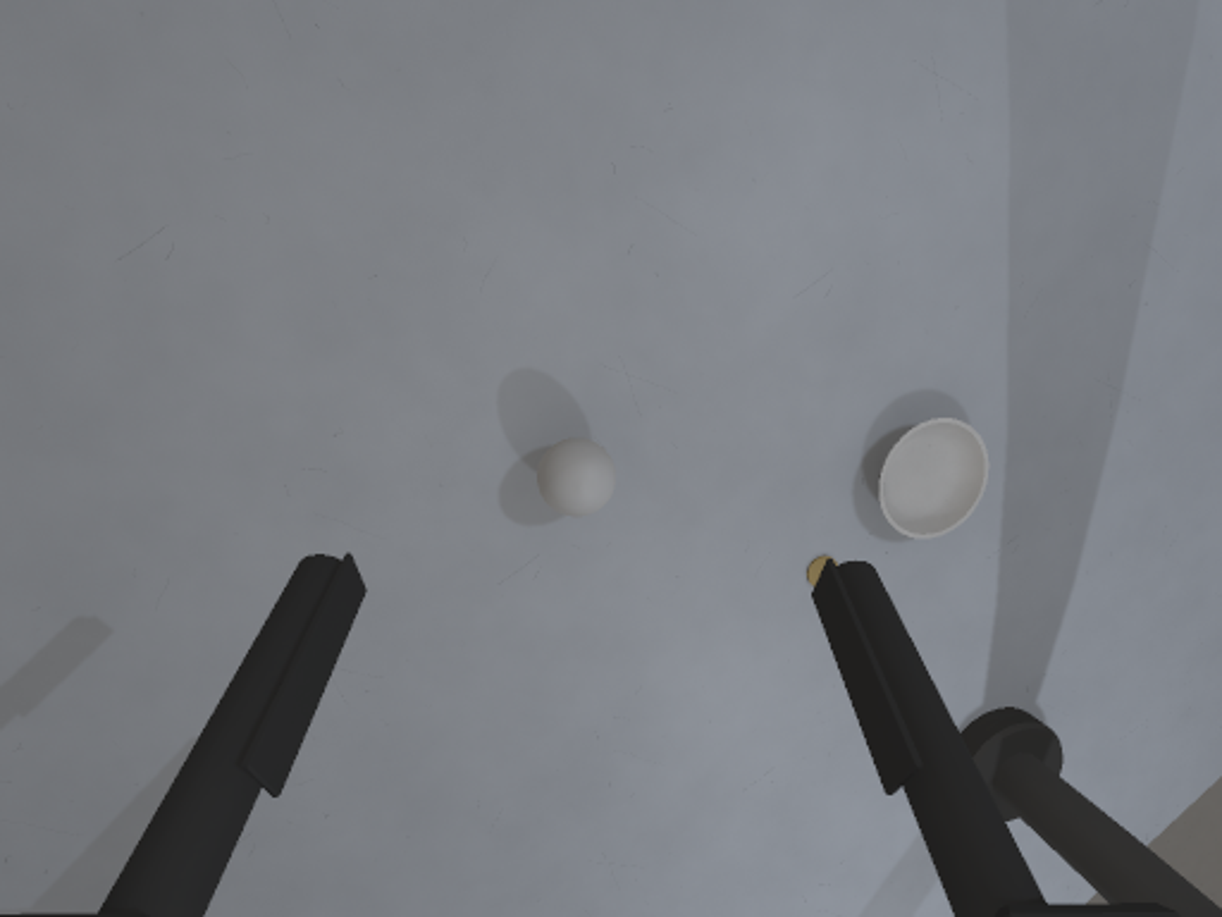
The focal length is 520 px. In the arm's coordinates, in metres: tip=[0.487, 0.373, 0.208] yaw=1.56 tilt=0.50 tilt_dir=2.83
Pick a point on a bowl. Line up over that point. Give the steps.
Bowl: at (934, 478)
Where the gripper would land: (540, 426)
Offset right in the image ≈ 0.259 m
Offset up in the image ≈ -0.036 m
Image right, in the arm's axes = (cos(yaw), sin(yaw)) = (cos(1.56), sin(1.56)) = (0.011, 1.000)
Image up, in the arm's axes = (-sin(yaw), cos(yaw)) = (-1.000, 0.011)
Move = offset right × image right + offset up × image up = 0.259 × (0.011, 1.000) + (-0.036) × (-1.000, 0.011) = (0.039, 0.259) m
Target = tip + move = (0.487, 0.373) + (0.039, 0.259) = (0.526, 0.632) m
Length of the move = √(0.039² + 0.259²) = 0.262 m
Lined up before moving (within 0.02 m)? 0.262 ≥ 0.02, so no
